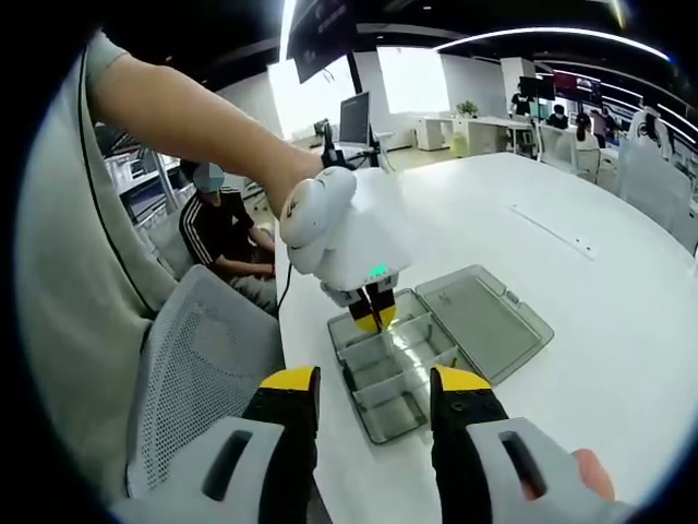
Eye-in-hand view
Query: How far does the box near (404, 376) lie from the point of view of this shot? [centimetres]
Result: I'd estimate 20.1 centimetres.
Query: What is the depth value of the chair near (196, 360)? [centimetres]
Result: 20.3 centimetres or so.
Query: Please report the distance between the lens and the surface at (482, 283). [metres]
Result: Somewhere near 0.309 metres.
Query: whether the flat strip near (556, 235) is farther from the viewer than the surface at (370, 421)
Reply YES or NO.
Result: YES
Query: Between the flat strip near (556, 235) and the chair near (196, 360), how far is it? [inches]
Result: Approximately 26.6 inches.
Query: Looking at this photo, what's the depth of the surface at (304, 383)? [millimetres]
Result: It's about 89 millimetres away.
